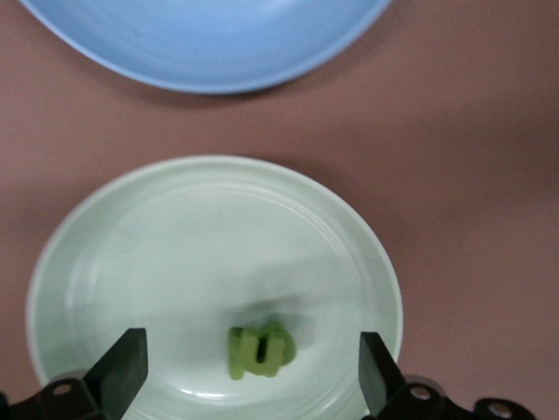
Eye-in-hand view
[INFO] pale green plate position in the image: (161, 255)
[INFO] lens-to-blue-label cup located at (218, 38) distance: Can't see any blue-label cup.
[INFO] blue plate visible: Yes.
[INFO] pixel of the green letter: (260, 350)
